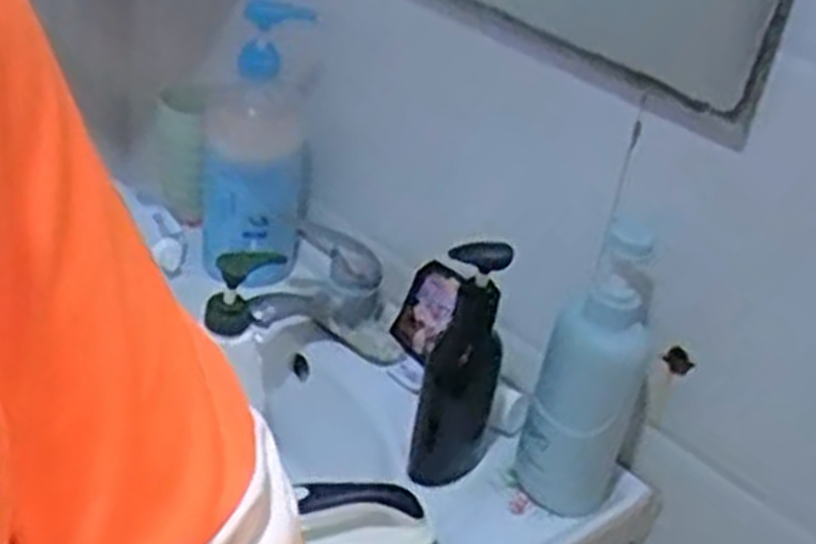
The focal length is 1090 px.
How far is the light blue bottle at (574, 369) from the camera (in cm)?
78.5
